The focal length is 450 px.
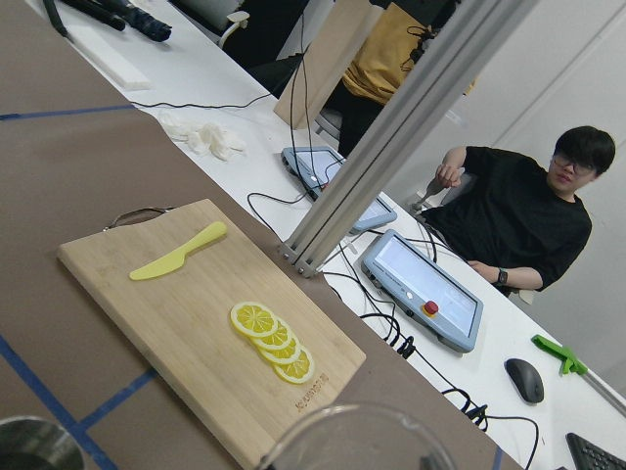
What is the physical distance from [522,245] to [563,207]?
0.704 feet

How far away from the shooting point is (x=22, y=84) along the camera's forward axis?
2.185 ft

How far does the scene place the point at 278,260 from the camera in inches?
26.69

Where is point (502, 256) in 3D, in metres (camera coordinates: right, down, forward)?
(0.702, 0.085, 1.688)

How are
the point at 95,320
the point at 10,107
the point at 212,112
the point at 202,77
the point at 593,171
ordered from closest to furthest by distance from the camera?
the point at 95,320
the point at 10,107
the point at 212,112
the point at 202,77
the point at 593,171

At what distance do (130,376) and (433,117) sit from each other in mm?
434

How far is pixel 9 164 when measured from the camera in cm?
55.0

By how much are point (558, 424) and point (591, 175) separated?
103.1 centimetres

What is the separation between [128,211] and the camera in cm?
60.1

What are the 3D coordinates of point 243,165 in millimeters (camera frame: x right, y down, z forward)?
(-163, -154, 1036)

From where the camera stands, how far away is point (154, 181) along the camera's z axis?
26.38 inches

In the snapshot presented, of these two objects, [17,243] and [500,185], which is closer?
[17,243]

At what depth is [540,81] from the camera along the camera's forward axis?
6.964ft

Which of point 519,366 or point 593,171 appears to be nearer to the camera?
point 519,366

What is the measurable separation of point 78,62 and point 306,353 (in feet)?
2.11

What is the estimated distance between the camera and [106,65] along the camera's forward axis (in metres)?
1.00

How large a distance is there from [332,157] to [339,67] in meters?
0.25

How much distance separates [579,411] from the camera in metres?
1.05

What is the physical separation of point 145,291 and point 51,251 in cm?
11.1

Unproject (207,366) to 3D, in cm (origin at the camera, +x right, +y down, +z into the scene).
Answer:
(-11.3, 14.1, 47.9)

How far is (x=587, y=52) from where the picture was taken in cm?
200.9

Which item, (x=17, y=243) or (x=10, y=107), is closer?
(x=17, y=243)

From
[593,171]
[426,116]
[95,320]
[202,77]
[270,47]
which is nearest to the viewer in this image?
[95,320]
